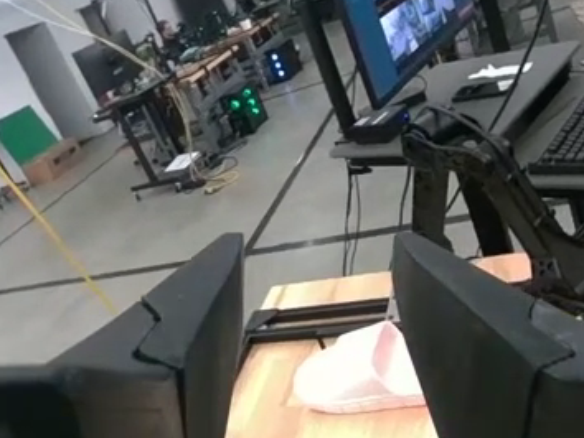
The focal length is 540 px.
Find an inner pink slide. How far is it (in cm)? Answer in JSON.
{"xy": [357, 377], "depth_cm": 60.4}
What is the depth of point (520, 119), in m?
1.17
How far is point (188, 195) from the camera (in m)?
4.53
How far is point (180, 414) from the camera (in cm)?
5.9
